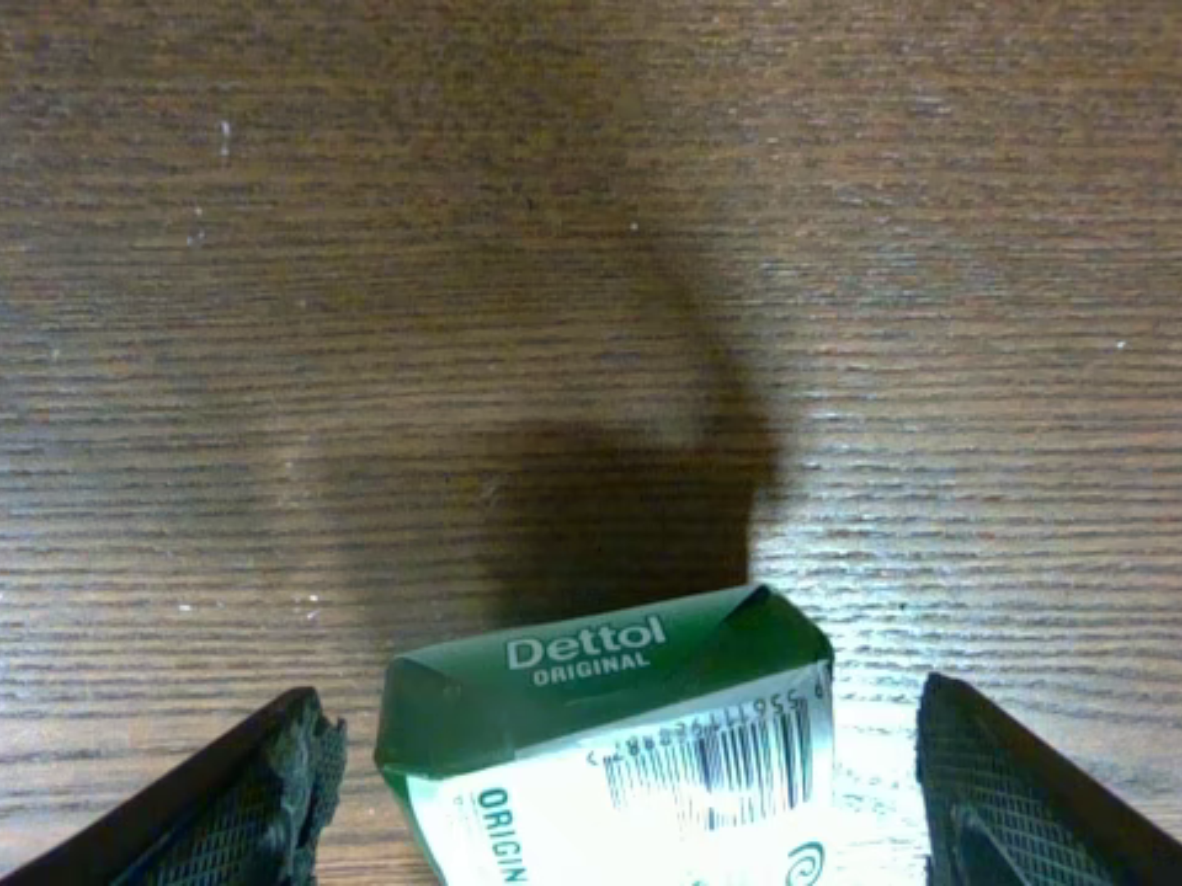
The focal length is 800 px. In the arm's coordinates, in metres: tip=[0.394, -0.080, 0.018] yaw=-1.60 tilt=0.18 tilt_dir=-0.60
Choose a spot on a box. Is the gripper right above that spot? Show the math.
Box: at (604, 742)
Spot straight below the gripper: (592, 733)
Error right in the image ≈ 0.001 m
Error up in the image ≈ 0.003 m
Image right, in the arm's axes = (cos(yaw), sin(yaw)) = (cos(-1.60), sin(-1.60)) = (-0.029, -1.000)
Image up, in the arm's axes = (-sin(yaw), cos(yaw)) = (1.000, -0.029)
Move = error right × image right + error up × image up = 0.001 × (-0.029, -1.000) + 0.003 × (1.000, -0.029) = (0.003, -0.001) m
New position = tip + move = (0.394, -0.080) + (0.003, -0.001) = (0.397, -0.081) m
Length of the move = √(0.003² + (-0.001)²) = 0.003 m
Lined up (within 0.02 m)? 0.003 < 0.02, so yes
